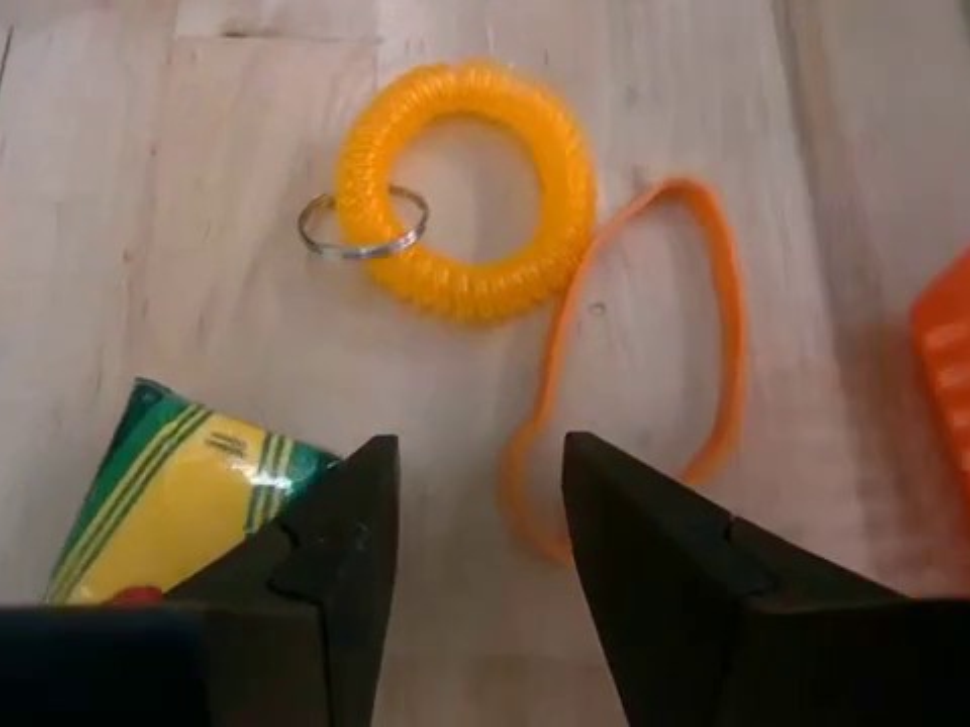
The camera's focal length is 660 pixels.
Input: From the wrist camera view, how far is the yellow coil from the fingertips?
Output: ~3 cm
